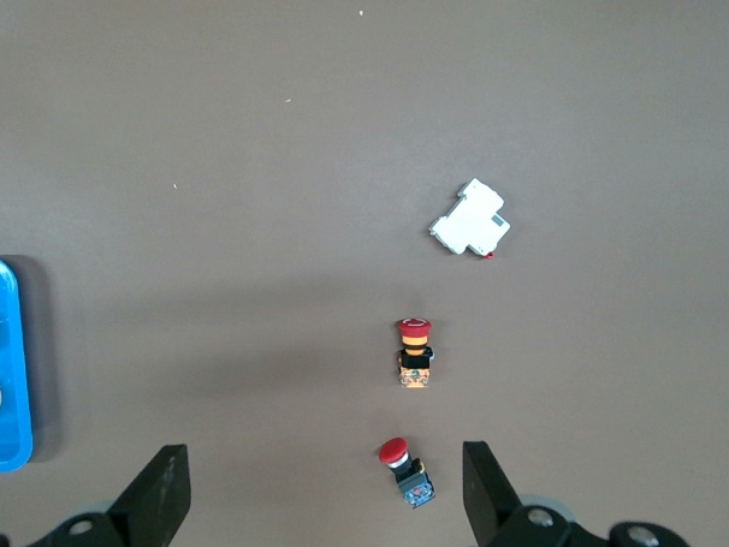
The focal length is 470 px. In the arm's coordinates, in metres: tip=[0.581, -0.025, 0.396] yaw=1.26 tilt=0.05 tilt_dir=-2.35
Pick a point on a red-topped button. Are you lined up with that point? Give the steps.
Red-topped button: pixel (410, 327)
Spot straight below the gripper: (358, 299)
Gap right in the image: about 0.061 m
Gap up in the image: about -0.029 m
Image right, in the arm's axes = (cos(yaw), sin(yaw)) = (cos(1.26), sin(1.26)) = (0.306, 0.952)
Image up, in the arm's axes = (-sin(yaw), cos(yaw)) = (-0.952, 0.306)
Move = gap right * image right + gap up * image up = 0.061 * (0.306, 0.952) + (-0.029) * (-0.952, 0.306) = (0.046, 0.049) m
Target = tip + move = (0.581, -0.025) + (0.046, 0.049) = (0.627, 0.024) m
Distance to move = sqrt(0.046^2 + 0.049^2) = 0.067 m
Lined up (within 0.02 m)? 0.067 >= 0.02, so no
